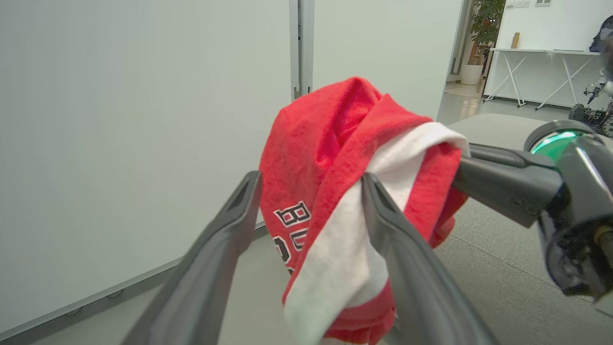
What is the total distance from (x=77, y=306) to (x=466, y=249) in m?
0.822

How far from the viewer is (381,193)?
0.089m

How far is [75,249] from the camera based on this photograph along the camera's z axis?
50.1 centimetres

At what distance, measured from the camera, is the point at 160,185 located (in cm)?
57.3

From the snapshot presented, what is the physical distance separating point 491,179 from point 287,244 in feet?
0.340

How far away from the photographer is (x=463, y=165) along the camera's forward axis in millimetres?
116

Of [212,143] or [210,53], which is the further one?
[212,143]

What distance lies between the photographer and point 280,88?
0.696 m

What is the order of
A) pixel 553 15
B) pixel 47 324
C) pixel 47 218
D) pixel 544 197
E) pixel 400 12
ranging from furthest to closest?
1. pixel 553 15
2. pixel 400 12
3. pixel 47 324
4. pixel 47 218
5. pixel 544 197

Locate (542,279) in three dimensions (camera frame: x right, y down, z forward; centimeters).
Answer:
(31.9, 14.5, 32.1)

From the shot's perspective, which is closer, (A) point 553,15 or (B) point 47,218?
(B) point 47,218

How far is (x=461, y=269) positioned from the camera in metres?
0.377

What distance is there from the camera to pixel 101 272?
1.810 ft

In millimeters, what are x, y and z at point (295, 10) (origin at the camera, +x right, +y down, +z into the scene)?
(-30, -442, 648)

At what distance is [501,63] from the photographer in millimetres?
3406

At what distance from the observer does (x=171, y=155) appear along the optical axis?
0.566m

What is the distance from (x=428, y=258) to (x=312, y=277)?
0.050 metres

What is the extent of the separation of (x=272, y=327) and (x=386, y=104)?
0.625 metres

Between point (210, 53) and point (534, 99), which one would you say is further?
point (534, 99)

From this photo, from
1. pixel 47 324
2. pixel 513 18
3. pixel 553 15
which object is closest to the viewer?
pixel 47 324

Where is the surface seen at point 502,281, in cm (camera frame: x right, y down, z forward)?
(27.9, 15.6, 34.5)

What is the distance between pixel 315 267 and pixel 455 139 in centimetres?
8.5

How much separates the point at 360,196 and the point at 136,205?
0.618 metres
